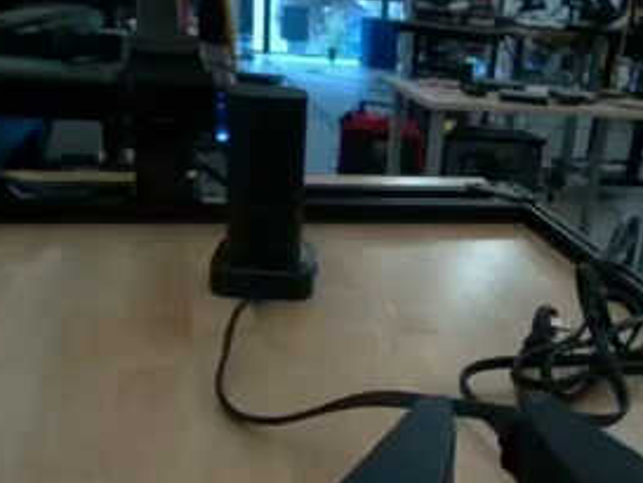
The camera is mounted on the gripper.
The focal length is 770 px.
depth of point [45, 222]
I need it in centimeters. 71.3cm.
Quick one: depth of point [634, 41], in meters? 3.865m.
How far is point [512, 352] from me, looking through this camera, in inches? 20.5in.
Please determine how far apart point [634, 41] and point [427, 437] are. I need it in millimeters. 4246mm.
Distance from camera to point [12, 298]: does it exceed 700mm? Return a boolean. False
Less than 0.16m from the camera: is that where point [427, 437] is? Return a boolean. True
